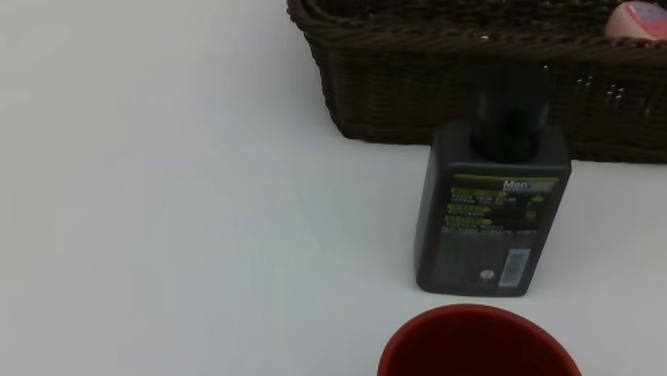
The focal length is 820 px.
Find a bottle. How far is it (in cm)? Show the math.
Pixel: (501, 165)
Edge pixels: (428, 169), (562, 195)
Apparent size = sqrt((562 - 428)**2 + (195 - 169)**2) = 136 px
Physical size ~ 6.7 cm
Depth = focal length * physical size / apparent size = 820 * 6.7 / 136 = 40.4 cm
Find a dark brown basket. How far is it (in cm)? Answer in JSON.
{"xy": [405, 6], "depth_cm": 63.6}
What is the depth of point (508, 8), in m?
0.64
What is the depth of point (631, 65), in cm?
46.5
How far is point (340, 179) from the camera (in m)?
0.53
